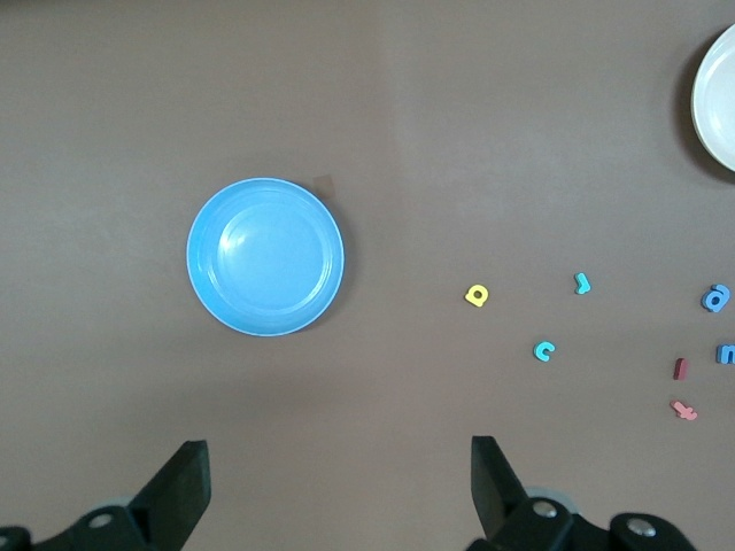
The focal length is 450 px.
[INFO] direct distance the surface at (x=703, y=383)–the surface at (x=298, y=381): 53.1 cm
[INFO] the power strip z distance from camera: Not found
[INFO] camera range to the surface at (x=473, y=518): 60.2 cm
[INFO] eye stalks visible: Nope
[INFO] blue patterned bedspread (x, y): Blue patterned bedspread not visible
